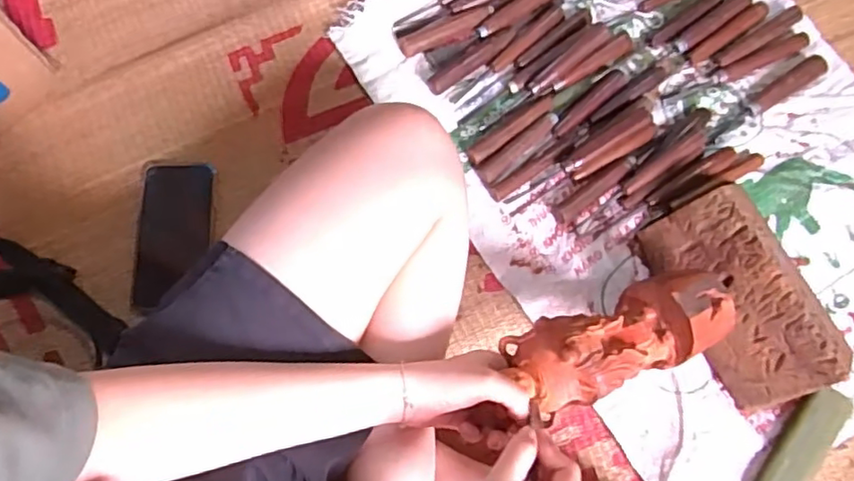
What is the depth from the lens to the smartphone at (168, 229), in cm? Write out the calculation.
Edges: (158, 164), (144, 313)
True size across the view ≈ 16.2 cm
Size in pixels = √((158 − 144)² + (313 − 164)²) = 150 px
Focal length ≈ 610 px
Depth = focal length × true size / size in pixels = 610 × 16.2 / 150 = 65.9 cm
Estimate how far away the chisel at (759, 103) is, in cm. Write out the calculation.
Edges: (708, 145), (827, 64)
True size across the view ≈ 16.1 cm
Size in pixels = √((827 − 708)² + (145 − 64)²) = 144 px
Depth = focal length × true size / size in pixels = 610 × 16.1 / 144 = 68.2 cm
